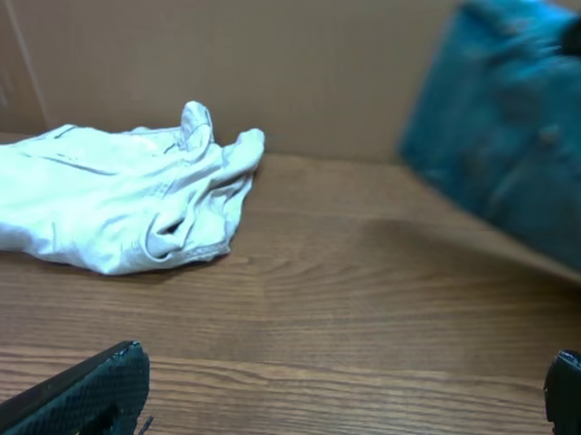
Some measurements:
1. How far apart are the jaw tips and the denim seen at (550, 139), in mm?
253
